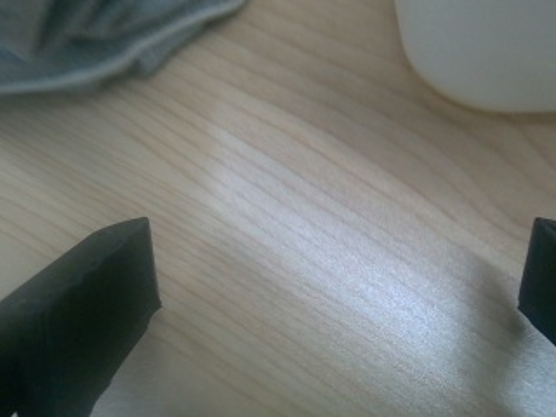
The white tub wall at 536,52 lies at roughly 133 mm from the camera.
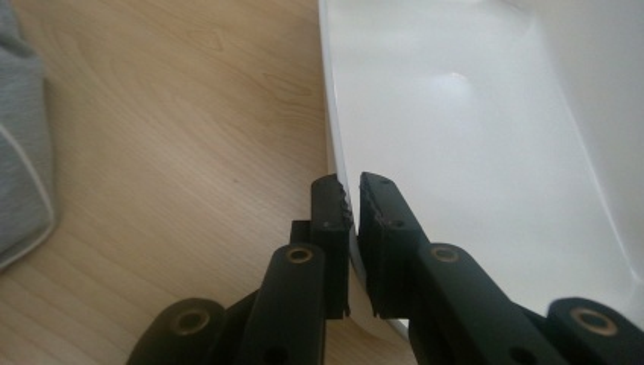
The white bin at 470,152 lies at roughly 215 mm from the camera.
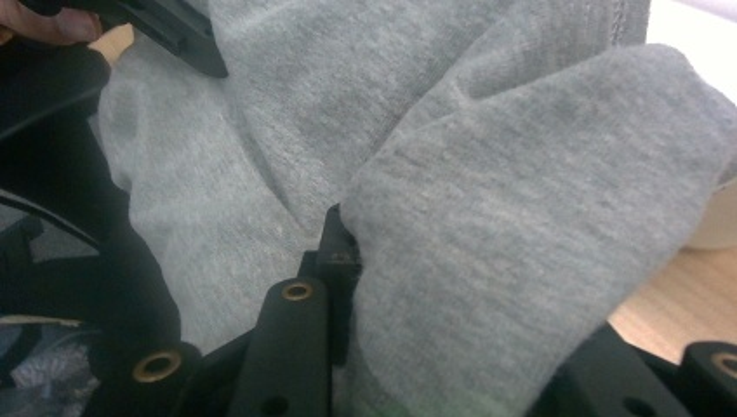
Point 630,152 lies at roughly 68 mm from the camera.
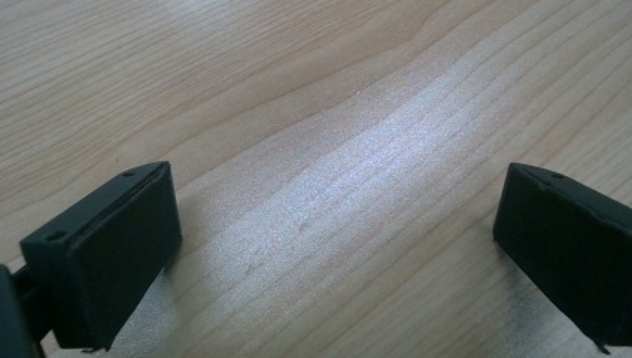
Point 112,109 lies at roughly 113 mm from the camera.
